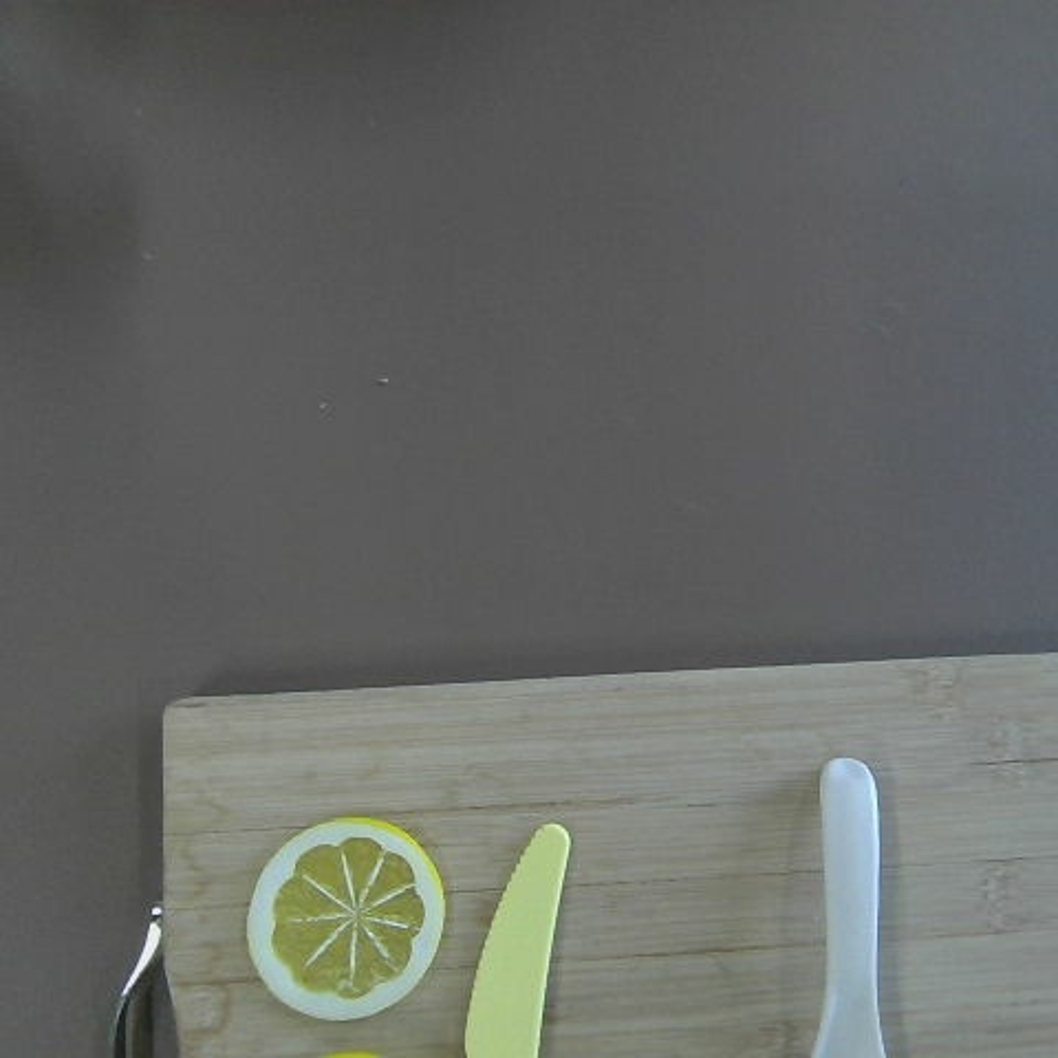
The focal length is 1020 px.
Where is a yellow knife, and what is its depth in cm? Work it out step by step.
Pixel: (508, 990)
Opposite edges: (488, 937), (549, 946)
Size in pixels = sqrt((549 - 488)^2 + (946 - 937)^2) = 62 px
Physical size: about 1.9 cm
Distance from the camera = focal length * physical size / size in pixels = 1020 * 1.9 / 62 = 31.3 cm
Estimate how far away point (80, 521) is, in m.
0.337
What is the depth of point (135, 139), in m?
0.352
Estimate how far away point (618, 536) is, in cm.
34.8
